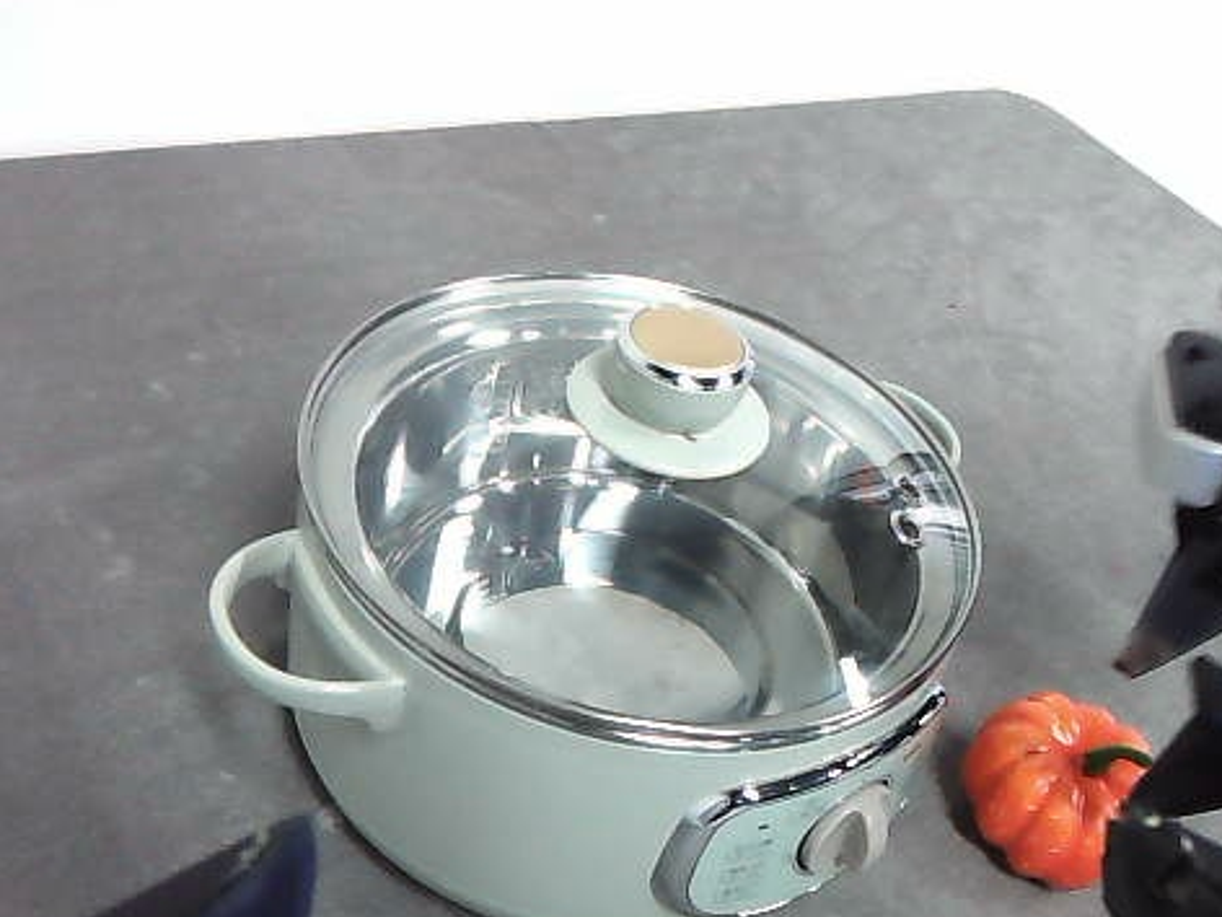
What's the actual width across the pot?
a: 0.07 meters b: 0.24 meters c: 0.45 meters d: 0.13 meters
b
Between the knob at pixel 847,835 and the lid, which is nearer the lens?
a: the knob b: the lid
a
